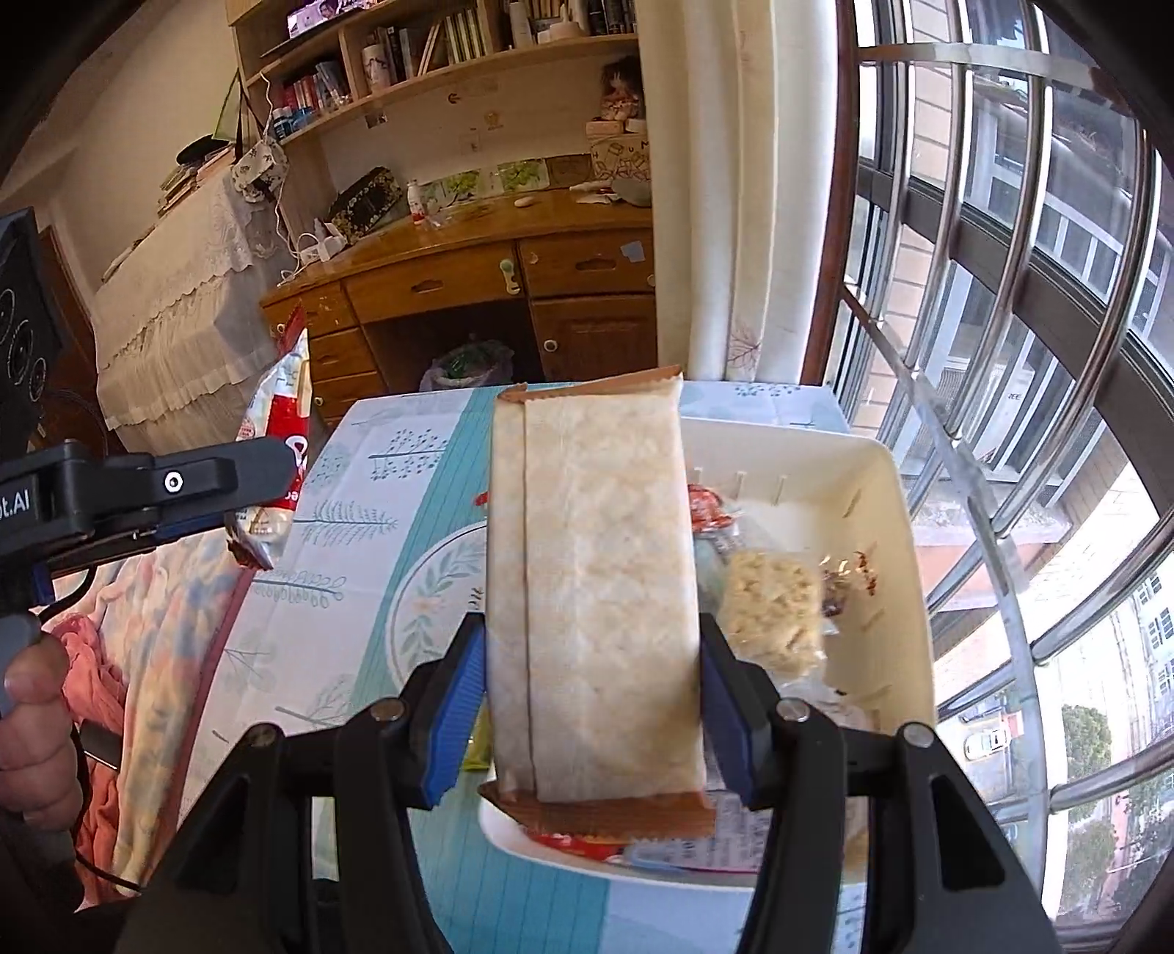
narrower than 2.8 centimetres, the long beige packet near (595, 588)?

no

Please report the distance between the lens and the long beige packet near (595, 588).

10.9 centimetres

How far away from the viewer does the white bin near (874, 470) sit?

31.9 centimetres

